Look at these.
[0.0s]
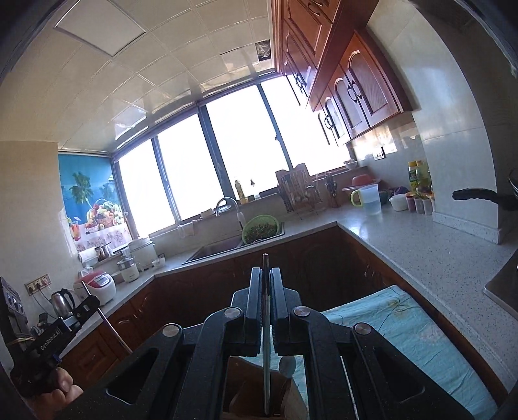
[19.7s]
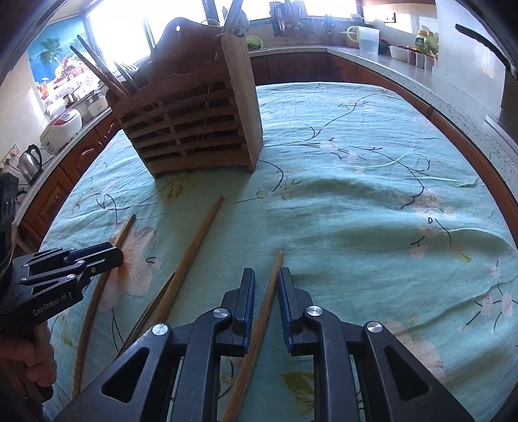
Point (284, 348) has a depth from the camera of 9.3cm.
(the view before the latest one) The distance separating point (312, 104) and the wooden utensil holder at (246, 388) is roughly 167.9cm.
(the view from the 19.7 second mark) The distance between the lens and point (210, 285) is 12.3cm.
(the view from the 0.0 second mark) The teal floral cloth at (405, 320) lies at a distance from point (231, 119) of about 191.4cm.
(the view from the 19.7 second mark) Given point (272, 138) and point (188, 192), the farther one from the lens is point (272, 138).
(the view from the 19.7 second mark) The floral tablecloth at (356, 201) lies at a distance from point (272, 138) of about 12.7cm.
